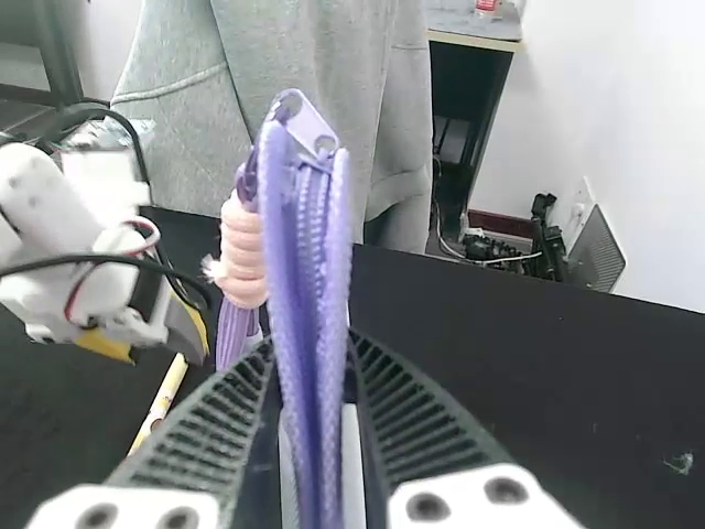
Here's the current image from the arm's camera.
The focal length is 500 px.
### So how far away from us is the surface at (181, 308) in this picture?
30.9 centimetres

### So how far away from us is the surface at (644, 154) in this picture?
85.6 centimetres

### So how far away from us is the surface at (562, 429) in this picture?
34.4 centimetres

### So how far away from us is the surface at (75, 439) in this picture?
30.0 centimetres

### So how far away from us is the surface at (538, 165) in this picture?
124.0 centimetres

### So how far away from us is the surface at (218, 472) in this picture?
8.4 centimetres

